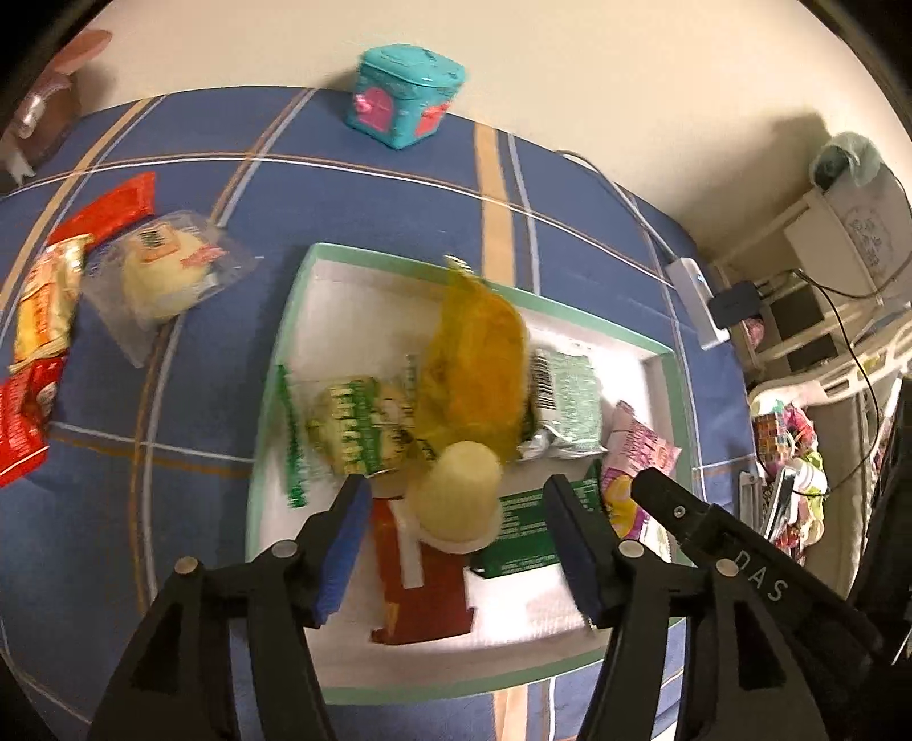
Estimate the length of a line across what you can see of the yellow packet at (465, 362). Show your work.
Real span ≈ 5.4 cm
Opposite edges: (420, 356), (529, 372)
Span in pixels = √((529 - 420)² + (372 - 356)²) = 110 px
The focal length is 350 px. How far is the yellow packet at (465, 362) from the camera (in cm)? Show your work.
Depth = focal length · real span / span in pixels = 350 · 5.4 / 110 = 17.2 cm
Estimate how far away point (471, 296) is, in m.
0.18
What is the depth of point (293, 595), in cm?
6.1
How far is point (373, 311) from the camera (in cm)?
19.8
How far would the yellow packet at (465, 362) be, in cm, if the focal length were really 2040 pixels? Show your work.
Depth = focal length · real span / span in pixels = 2040 · 5.4 / 110 = 100.1 cm
